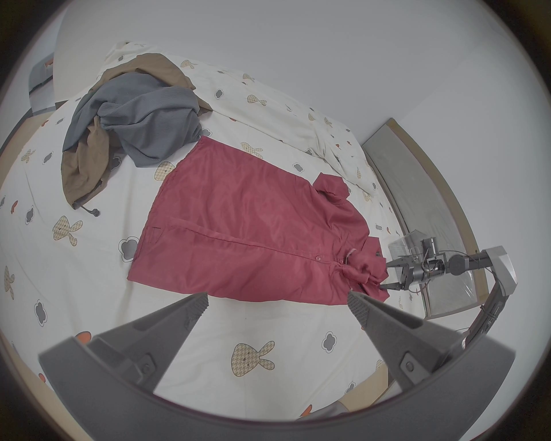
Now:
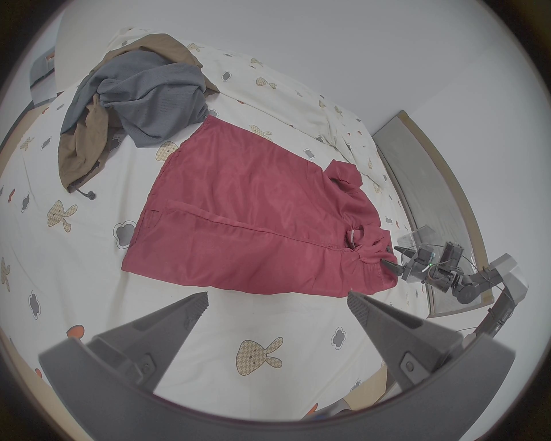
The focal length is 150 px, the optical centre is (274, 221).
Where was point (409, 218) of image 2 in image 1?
[400, 223]
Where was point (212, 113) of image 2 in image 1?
[206, 133]
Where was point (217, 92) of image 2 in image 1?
[210, 110]
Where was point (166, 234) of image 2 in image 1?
[166, 249]
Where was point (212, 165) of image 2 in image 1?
[206, 184]
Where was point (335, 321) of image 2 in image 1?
[325, 326]
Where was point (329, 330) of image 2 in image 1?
[319, 334]
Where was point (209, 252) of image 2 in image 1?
[205, 265]
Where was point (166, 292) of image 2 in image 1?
[167, 300]
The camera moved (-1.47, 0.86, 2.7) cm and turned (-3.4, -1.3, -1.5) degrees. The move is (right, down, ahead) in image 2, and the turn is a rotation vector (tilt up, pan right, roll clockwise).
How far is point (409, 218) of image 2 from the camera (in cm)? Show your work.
In image 1: (400, 223)
Lens distortion: too large to triangulate
Depth by eye ~ 77.2 cm
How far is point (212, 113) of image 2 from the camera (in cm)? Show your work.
In image 1: (206, 133)
Lens distortion: too large to triangulate
Depth by eye ~ 34.1 cm
